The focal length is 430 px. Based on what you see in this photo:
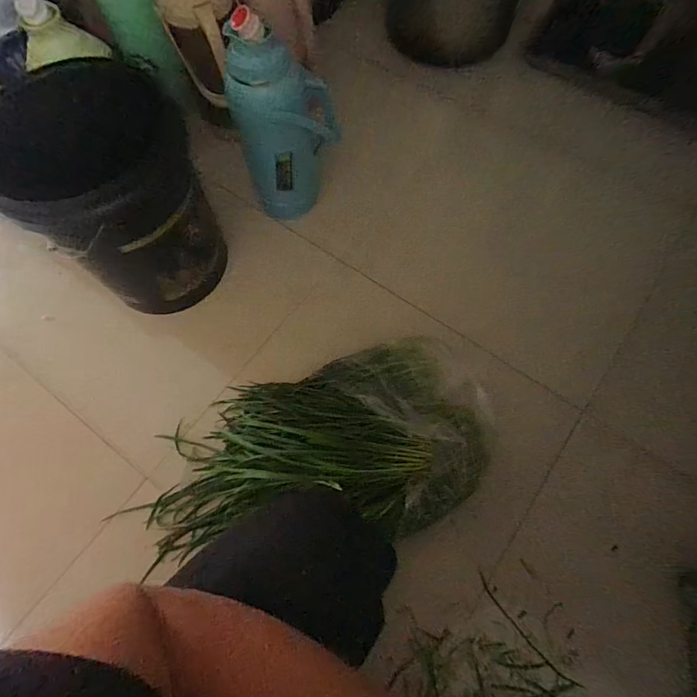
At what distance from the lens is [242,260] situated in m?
1.02

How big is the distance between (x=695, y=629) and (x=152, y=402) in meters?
1.00

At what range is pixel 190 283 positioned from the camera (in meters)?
0.88

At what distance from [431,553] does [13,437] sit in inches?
33.51

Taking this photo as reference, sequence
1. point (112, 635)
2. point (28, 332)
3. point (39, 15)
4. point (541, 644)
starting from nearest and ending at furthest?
point (112, 635), point (541, 644), point (39, 15), point (28, 332)

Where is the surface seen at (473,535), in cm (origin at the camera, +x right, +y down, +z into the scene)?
(22.0, 32.8, 74.6)

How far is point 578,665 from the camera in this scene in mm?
678

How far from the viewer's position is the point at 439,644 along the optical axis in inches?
27.51

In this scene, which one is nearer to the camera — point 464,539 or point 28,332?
point 464,539

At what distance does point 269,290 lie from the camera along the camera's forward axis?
38.10 inches

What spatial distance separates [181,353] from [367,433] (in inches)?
17.68

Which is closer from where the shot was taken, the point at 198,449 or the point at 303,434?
the point at 303,434

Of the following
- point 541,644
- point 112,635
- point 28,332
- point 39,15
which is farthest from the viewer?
point 28,332

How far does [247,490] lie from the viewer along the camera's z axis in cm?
74.8

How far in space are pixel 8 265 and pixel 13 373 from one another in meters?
0.27

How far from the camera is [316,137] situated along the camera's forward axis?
892mm

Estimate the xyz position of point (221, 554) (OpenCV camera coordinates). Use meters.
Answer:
(-0.218, 0.354, 0.733)

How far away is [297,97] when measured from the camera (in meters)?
0.80

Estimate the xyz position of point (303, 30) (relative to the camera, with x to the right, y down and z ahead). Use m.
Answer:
(-0.105, -0.746, 1.000)

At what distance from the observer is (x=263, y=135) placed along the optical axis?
2.816ft

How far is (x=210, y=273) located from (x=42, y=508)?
55.9 centimetres

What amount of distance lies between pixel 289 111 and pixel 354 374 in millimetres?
522

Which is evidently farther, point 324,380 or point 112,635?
point 324,380
